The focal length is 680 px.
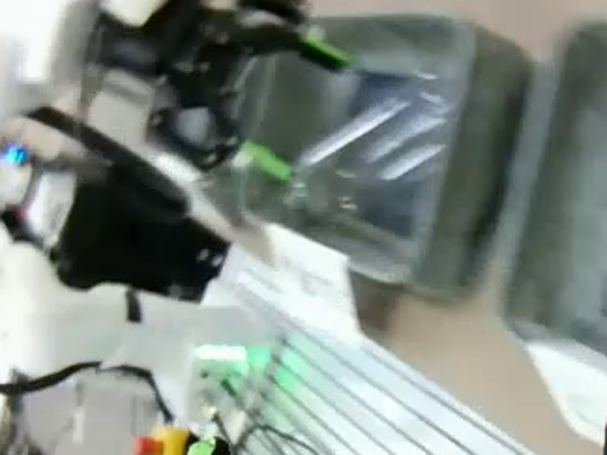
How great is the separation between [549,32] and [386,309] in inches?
11.85

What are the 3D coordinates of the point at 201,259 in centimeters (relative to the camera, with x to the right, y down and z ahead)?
(-33.4, 10.0, 222.0)

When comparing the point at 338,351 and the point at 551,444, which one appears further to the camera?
the point at 338,351

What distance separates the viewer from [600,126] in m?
0.456

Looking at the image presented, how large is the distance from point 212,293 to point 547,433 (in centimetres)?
79.0

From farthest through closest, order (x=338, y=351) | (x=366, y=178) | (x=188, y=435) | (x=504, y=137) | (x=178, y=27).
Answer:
(x=188, y=435) → (x=338, y=351) → (x=366, y=178) → (x=504, y=137) → (x=178, y=27)

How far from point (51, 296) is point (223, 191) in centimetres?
29.0

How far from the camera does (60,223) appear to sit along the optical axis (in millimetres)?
1986

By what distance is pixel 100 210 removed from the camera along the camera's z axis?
6.642ft

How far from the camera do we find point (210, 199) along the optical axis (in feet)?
2.832

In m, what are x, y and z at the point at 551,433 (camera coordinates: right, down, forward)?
(0.183, 0.153, 0.470)

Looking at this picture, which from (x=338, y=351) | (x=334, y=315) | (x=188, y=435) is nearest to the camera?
(x=334, y=315)

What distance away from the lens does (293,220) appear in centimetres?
74.6

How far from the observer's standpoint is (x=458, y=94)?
19.64 inches

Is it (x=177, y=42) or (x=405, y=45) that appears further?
(x=405, y=45)

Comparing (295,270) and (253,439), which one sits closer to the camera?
(295,270)

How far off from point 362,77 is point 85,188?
1426mm

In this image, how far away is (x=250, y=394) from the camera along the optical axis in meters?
1.005

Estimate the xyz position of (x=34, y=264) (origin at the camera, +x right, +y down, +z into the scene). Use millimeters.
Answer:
(-367, 45, 886)

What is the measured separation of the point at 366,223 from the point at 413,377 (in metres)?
0.208

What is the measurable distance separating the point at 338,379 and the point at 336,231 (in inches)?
10.02

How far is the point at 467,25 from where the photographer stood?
50.1 cm

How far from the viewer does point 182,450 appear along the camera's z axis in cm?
108.7
